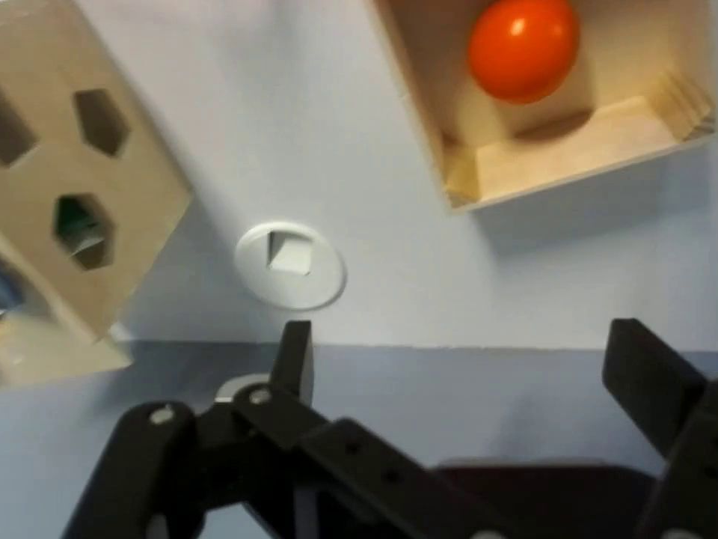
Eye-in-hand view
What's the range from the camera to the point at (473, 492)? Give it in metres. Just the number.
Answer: 0.088
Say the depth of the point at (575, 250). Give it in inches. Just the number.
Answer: 14.4
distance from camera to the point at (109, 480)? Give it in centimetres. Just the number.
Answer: 9.0
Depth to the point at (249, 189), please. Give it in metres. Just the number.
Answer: 0.363
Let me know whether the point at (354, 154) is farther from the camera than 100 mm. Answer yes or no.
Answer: Yes.
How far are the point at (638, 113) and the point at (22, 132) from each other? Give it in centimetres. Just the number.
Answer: 30.2
